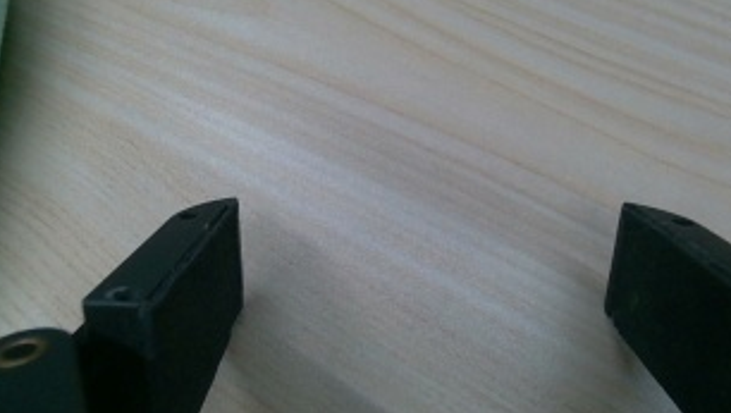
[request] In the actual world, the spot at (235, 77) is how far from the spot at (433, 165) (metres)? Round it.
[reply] Around 0.06 metres, point to point.
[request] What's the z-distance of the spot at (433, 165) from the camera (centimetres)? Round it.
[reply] That's 12 centimetres.
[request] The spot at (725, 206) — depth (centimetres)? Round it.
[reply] That's 11 centimetres.
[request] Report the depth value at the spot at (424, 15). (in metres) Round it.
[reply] I'd say 0.14 metres.
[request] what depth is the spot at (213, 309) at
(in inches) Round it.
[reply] Estimated at 3 inches.
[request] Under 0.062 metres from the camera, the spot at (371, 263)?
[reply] No
